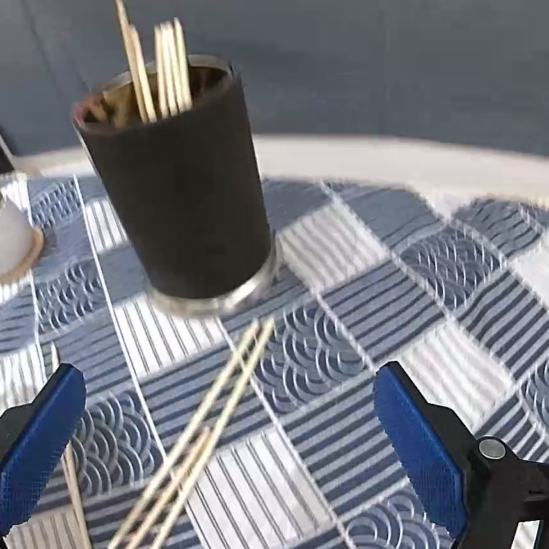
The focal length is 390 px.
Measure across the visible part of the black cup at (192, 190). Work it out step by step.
Actual size ≈ 9.6 cm
Endpoints: (121, 223), (256, 162)
Size in pixels = √((256 − 121)² + (223 − 162)²) = 148 px
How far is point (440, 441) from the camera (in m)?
0.071
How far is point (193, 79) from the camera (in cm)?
25.5
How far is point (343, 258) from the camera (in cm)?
31.2
